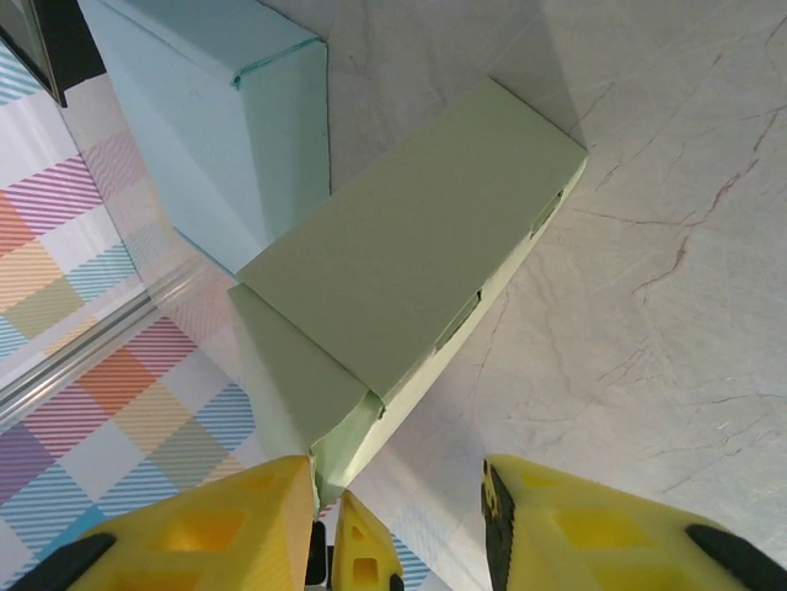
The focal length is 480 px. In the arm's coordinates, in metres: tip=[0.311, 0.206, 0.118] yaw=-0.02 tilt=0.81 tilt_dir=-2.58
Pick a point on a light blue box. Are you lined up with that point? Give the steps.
Light blue box: pixel (219, 80)
Spot straight below the gripper: (626, 206)
Gap right in the picture ≈ -0.133 m
Gap up in the picture ≈ 0.015 m
Picture right, in the arm's axes = (cos(yaw), sin(yaw)) = (cos(-0.02), sin(-0.02)) = (1.000, -0.020)
Picture up, in the arm's axes = (-sin(yaw), cos(yaw)) = (0.020, 1.000)
Move = gap right × picture right + gap up × picture up = -0.133 × (1.000, -0.020) + 0.015 × (0.020, 1.000) = (-0.133, 0.018) m
New position = tip + move = (0.311, 0.206) + (-0.133, 0.018) = (0.178, 0.224) m
Distance to move = √((-0.133)² + 0.018²) = 0.134 m
Lined up (within 0.02 m)? 0.134 ≥ 0.02, so no
